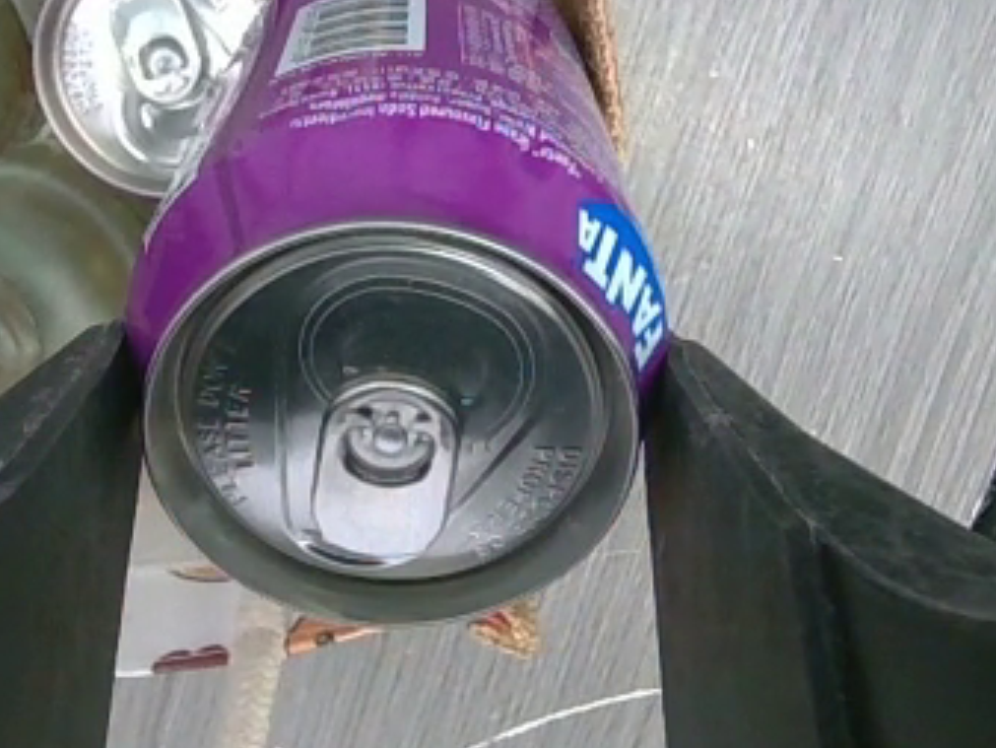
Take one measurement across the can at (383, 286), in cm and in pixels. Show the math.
Physical span ~ 5.5 cm
Edge pixels: (148, 370), (624, 201)
Span in the image = sqrt((624 - 148)**2 + (370 - 201)**2) = 505 px
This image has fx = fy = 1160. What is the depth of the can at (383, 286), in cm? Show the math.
Distance = focal length * physical span / span in the image = 1160 * 5.5 / 505 = 12.6 cm
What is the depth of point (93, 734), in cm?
12.1
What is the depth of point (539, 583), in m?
0.134
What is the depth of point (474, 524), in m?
0.131
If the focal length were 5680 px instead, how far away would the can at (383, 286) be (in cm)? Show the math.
Distance = focal length * physical span / span in the image = 5680 * 5.5 / 505 = 61.9 cm
